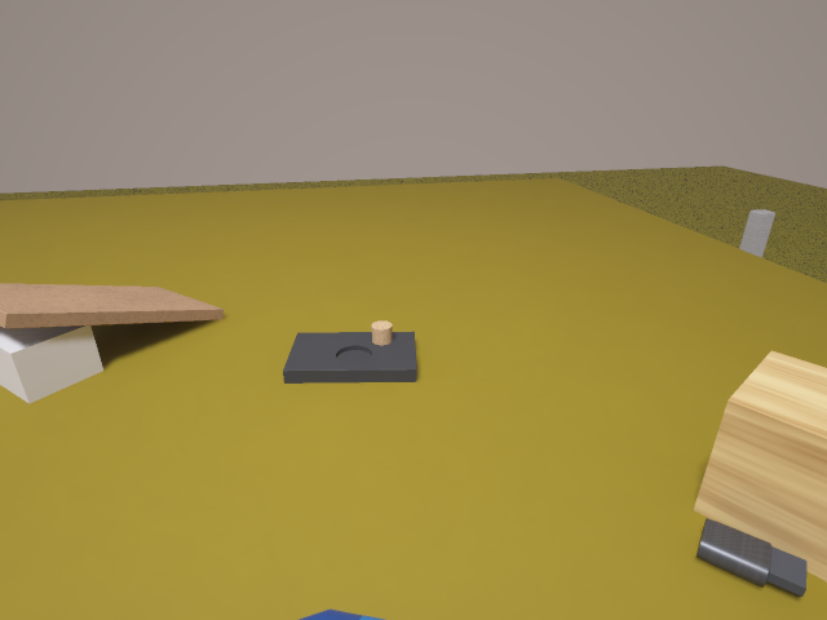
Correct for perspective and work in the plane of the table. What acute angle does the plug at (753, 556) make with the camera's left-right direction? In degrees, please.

35

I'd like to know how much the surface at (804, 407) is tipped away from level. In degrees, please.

0

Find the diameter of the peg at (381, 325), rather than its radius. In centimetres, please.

1.6

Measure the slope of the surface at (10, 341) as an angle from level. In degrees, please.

0

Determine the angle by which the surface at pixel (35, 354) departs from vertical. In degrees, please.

0

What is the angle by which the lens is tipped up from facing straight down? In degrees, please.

65

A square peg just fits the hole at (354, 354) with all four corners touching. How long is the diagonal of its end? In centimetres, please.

2.7

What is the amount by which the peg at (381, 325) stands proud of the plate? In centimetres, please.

1.4

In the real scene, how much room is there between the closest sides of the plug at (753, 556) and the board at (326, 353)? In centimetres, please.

19.5

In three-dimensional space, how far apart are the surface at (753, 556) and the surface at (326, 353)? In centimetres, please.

28.4

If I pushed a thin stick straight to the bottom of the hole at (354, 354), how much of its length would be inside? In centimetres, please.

0.4

